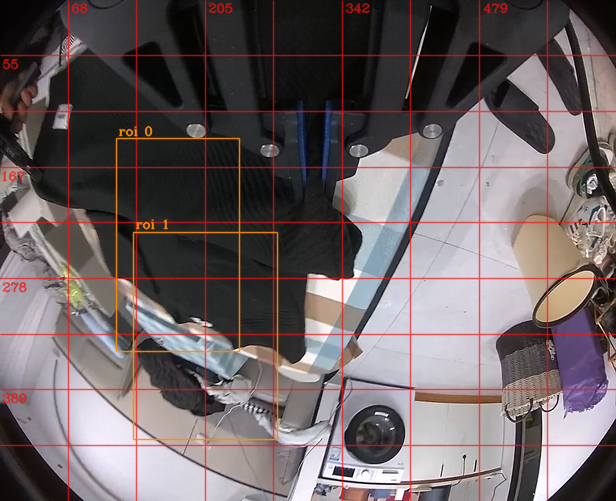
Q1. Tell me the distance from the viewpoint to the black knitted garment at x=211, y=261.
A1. Around 28.4 cm.

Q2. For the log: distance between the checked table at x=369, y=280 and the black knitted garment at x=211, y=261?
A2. Around 19.9 cm, point to point.

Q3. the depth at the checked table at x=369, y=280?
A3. Maybe 28.0 cm.

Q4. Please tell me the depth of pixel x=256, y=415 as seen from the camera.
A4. That's 151.1 cm.

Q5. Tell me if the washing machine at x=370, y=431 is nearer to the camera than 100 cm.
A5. No.

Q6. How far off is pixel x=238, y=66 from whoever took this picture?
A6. That's 4.2 cm.

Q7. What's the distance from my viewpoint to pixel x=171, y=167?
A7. It's roughly 17.4 cm from the lens.

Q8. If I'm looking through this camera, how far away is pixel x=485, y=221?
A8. The camera is 67.8 cm from pixel x=485, y=221.

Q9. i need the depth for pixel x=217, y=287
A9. Roughly 33.2 cm.

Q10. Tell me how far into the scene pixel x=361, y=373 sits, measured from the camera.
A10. Depth: 174.8 cm.

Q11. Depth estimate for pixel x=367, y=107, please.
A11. Roughly 6.0 cm from the viewpoint.

